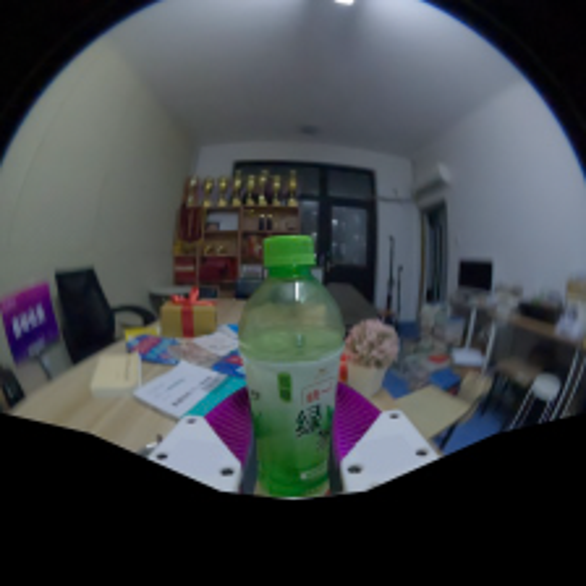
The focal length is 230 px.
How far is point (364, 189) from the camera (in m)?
3.29
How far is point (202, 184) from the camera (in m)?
3.01
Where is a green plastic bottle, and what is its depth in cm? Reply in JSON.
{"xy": [291, 330], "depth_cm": 9.0}
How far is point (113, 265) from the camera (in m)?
1.56
